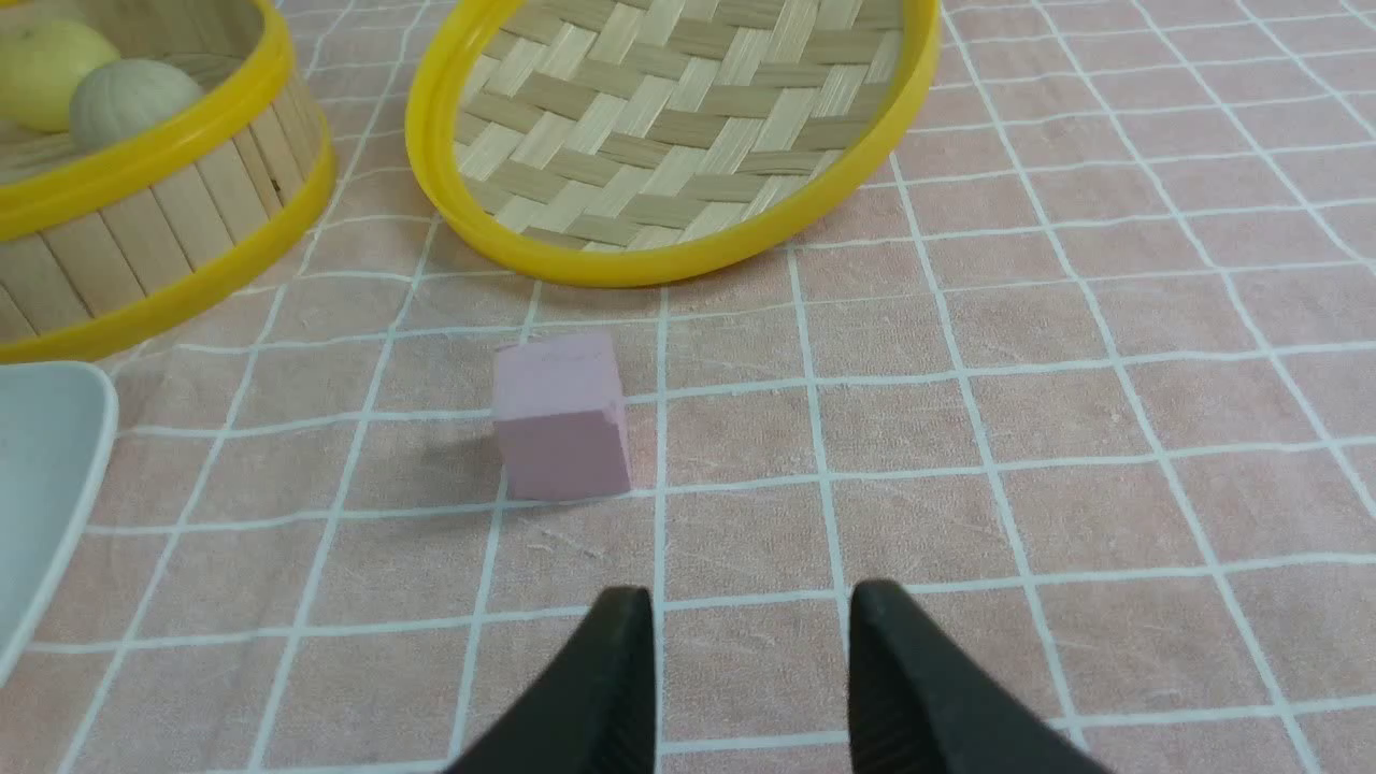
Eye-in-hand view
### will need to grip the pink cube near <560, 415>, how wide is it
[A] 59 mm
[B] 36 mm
[B] 36 mm

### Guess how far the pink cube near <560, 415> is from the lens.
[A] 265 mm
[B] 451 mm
[A] 265 mm

